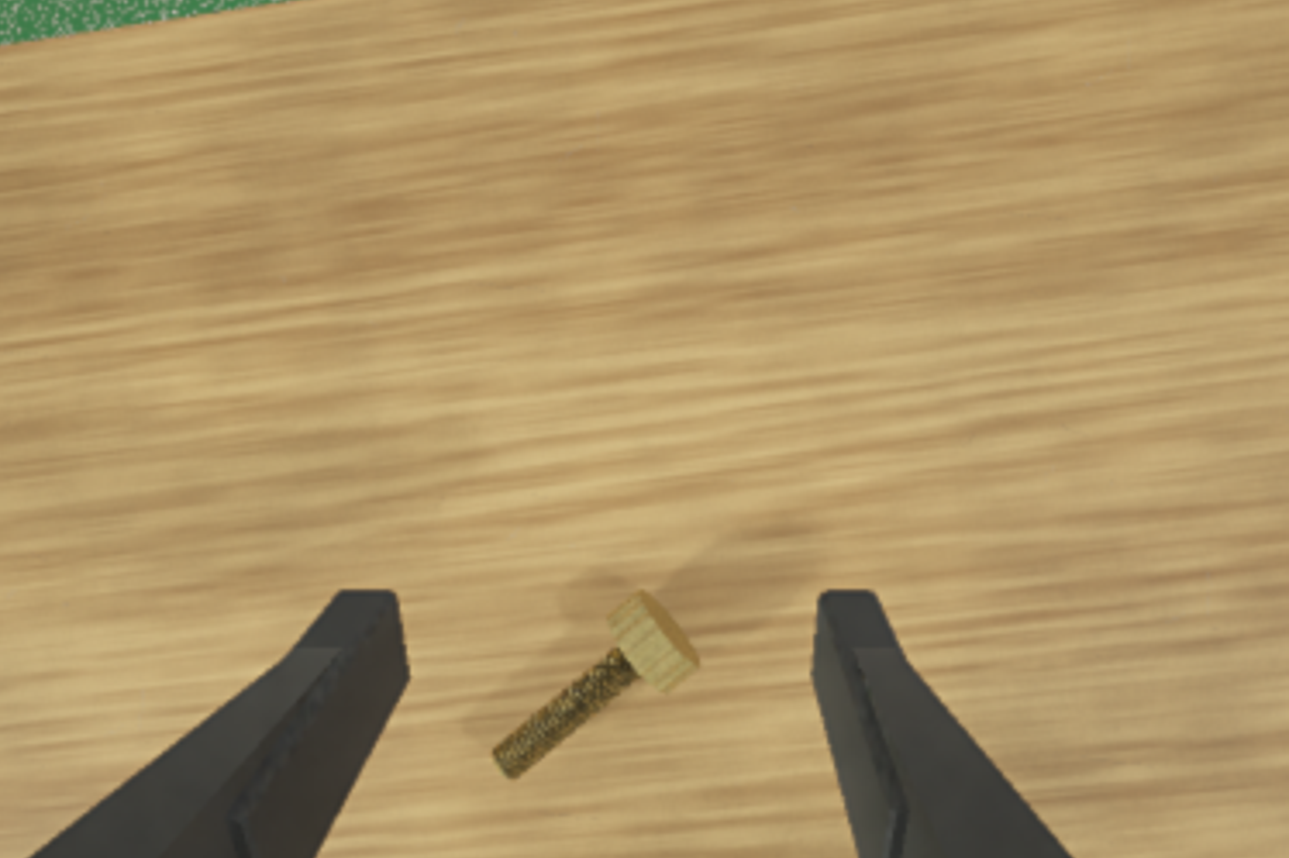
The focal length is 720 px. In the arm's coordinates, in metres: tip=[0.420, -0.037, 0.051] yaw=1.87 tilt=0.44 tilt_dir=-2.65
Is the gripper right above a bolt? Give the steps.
Bolt: pixel (604, 680)
Where the gripper would land: (676, 570)
Error right in the picture ≈ -0.018 m
Error up in the picture ≈ -0.029 m
Picture right, in the arm's axes = (cos(yaw), sin(yaw)) = (cos(1.87), sin(1.87)) = (-0.295, 0.956)
Picture up, in the arm's axes = (-sin(yaw), cos(yaw)) = (-0.956, -0.295)
Move = error right · picture right + error up · picture up = -0.018 · (-0.295, 0.956) + (-0.029) · (-0.956, -0.295) = (0.033, -0.009) m
Goal = tip + move = (0.420, -0.037) + (0.033, -0.009) = (0.453, -0.046) m
Distance to move = √(0.033² + (-0.009)²) = 0.034 m
Lined up (within 0.02 m)? 0.034 ≥ 0.02, so no
